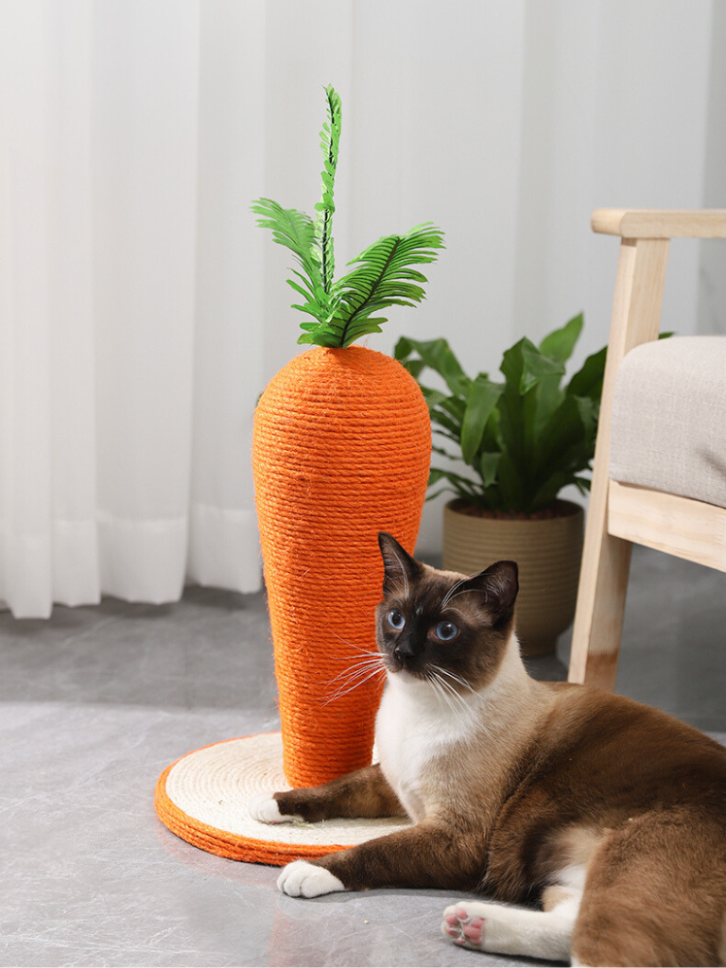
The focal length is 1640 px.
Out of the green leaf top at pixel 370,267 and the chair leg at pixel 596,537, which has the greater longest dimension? The chair leg.
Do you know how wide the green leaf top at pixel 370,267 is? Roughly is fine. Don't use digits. Fifteen centimetres.
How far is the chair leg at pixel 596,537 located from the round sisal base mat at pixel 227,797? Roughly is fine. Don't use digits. Forty-seven centimetres.
